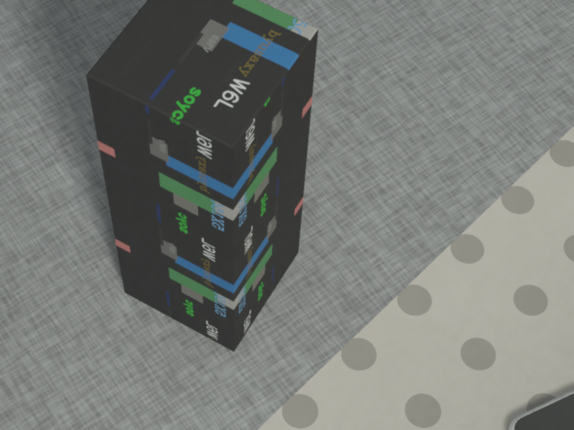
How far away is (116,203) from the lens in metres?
0.597

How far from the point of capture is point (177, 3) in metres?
0.531

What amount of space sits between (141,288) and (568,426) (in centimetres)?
23.8

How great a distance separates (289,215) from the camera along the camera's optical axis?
64.0cm

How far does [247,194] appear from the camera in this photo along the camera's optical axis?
548mm

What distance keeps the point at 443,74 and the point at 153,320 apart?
24.2 cm

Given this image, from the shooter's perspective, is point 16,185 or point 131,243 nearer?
point 131,243

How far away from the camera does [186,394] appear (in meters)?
0.658

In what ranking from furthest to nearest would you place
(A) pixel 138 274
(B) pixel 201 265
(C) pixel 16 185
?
(C) pixel 16 185, (A) pixel 138 274, (B) pixel 201 265

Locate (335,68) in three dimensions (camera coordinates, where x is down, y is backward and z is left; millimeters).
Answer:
(-91, -769, -30)

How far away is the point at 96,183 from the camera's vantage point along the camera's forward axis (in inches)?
28.41

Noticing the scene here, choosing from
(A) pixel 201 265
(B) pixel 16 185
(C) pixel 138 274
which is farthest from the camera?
(B) pixel 16 185

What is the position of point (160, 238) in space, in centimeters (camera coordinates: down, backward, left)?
(1.1, -60.2, 6.2)

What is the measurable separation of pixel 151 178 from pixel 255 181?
1.86 inches

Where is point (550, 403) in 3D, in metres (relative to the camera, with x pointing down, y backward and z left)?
(0.100, -0.653, -0.139)

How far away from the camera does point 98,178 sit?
72.3 centimetres

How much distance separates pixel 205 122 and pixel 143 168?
6.2cm

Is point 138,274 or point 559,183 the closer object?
point 138,274

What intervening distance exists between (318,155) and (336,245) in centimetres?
6.1

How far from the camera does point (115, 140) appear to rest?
544 millimetres

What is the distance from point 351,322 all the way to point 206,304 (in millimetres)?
90

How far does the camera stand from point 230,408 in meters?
0.655
